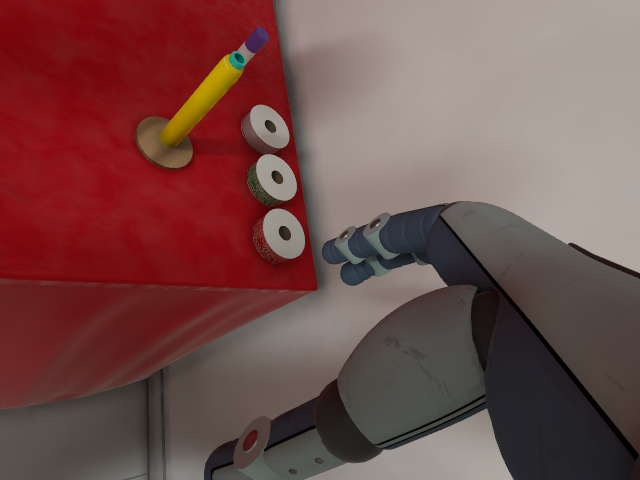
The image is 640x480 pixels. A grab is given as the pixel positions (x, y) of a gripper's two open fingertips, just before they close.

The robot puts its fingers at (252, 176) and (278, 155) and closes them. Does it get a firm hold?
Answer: No

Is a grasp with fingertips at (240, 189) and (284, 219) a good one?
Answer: No

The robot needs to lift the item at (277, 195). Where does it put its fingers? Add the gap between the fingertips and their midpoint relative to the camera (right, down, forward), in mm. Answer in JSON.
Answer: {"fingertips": [[246, 172], [288, 201]], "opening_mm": 90, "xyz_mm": [-87, -87, 667]}

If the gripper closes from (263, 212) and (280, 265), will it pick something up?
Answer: Yes

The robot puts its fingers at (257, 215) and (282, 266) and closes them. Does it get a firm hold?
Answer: Yes

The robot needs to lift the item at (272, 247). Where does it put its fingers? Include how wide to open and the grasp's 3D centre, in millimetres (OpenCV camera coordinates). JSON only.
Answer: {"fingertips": [[266, 212], [287, 263]], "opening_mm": 90, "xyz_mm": [-70, -3, 642]}

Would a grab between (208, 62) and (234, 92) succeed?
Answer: Yes

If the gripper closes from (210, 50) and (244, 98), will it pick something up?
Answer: Yes

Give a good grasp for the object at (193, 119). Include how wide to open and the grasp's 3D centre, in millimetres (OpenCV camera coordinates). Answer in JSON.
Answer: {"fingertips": [[208, 58], [240, 90]], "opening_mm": 47, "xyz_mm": [-109, -190, 456]}

